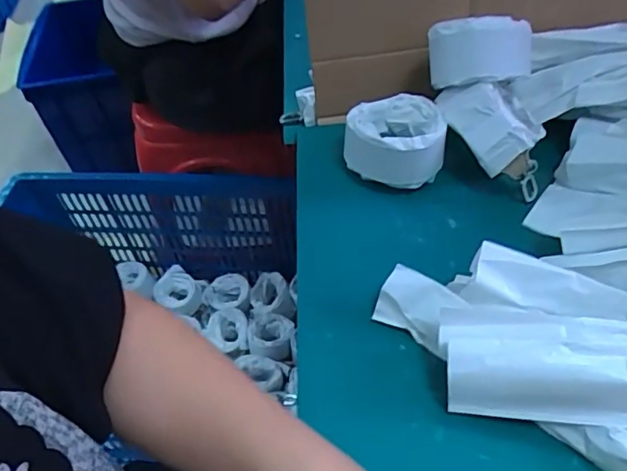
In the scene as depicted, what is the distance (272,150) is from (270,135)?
3.7 cm

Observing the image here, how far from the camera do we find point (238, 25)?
87.3 cm

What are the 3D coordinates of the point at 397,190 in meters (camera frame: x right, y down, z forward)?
(0.082, -0.044, 0.526)

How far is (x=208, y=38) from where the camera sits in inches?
34.31

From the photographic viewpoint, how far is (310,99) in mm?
608

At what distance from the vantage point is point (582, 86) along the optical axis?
51.6 cm

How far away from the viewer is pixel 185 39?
0.90 metres

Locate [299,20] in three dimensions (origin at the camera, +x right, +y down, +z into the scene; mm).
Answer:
(-20, -308, 774)

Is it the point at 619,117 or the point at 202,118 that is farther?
the point at 202,118

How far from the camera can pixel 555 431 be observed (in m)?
0.37

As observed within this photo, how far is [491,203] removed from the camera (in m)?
0.51

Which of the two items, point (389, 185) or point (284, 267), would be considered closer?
point (389, 185)

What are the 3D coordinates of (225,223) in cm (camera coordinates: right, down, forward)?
(-18.7, -2.6, 114.1)

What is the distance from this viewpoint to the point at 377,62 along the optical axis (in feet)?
1.89

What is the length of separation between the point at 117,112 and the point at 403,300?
4.383 feet

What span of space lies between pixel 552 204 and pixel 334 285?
220 mm

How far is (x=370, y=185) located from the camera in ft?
1.74

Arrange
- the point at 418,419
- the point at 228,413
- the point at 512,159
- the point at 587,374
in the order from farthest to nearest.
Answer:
the point at 512,159
the point at 418,419
the point at 587,374
the point at 228,413

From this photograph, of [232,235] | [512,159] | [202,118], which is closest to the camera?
[512,159]

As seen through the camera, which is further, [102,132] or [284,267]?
[102,132]

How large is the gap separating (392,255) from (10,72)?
8.298ft

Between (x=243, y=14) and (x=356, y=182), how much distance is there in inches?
17.85

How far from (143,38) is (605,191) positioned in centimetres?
74.6
